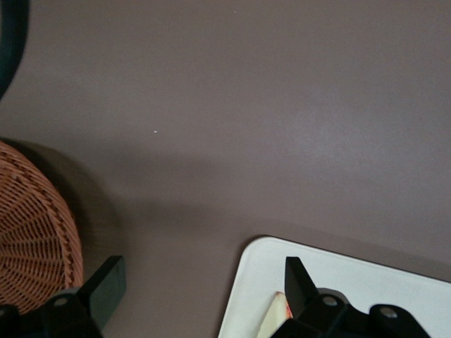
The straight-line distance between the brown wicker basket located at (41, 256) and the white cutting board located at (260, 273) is 265 mm.
